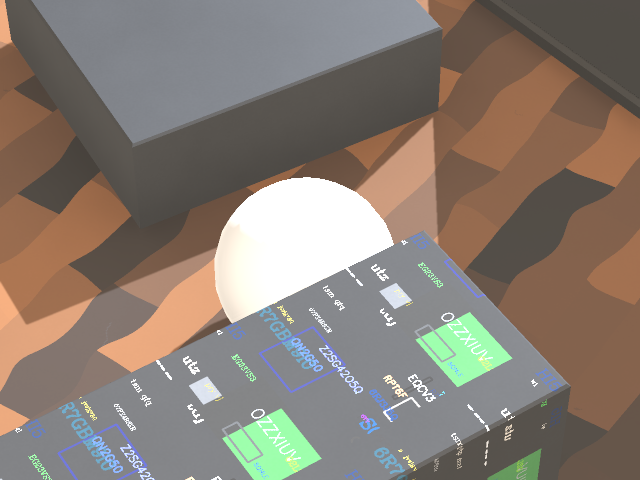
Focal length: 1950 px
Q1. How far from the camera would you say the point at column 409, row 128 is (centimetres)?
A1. 69.0 cm

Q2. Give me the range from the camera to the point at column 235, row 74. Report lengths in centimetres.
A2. 65.0 cm

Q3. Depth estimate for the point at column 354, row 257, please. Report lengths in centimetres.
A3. 58.2 cm

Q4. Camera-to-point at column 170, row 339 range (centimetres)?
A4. 62.4 cm

